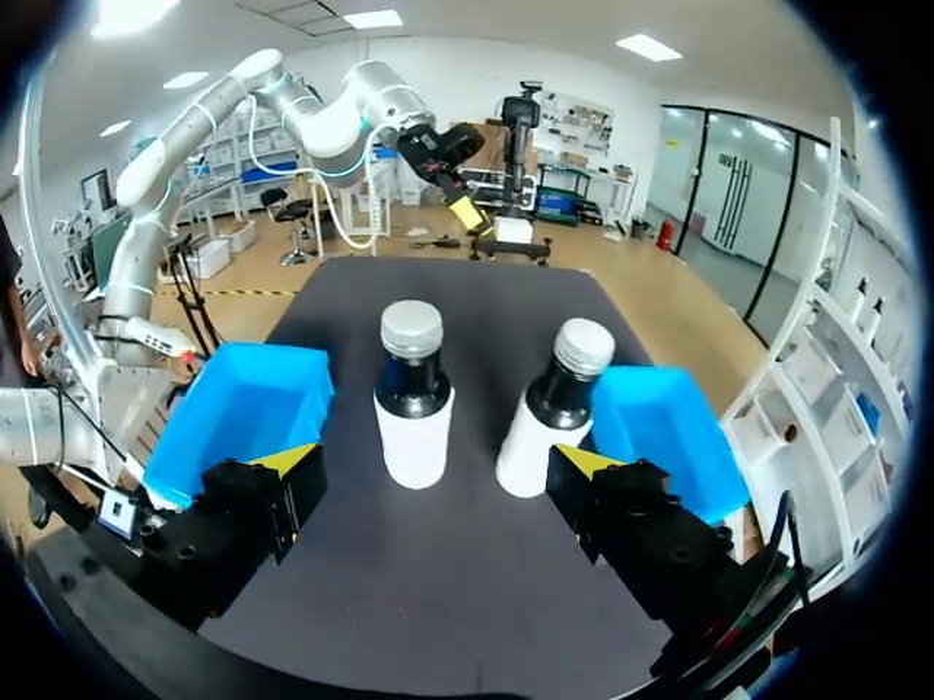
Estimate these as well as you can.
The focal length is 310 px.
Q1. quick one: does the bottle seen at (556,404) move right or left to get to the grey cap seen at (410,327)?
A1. left

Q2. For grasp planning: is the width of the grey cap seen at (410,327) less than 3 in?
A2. yes

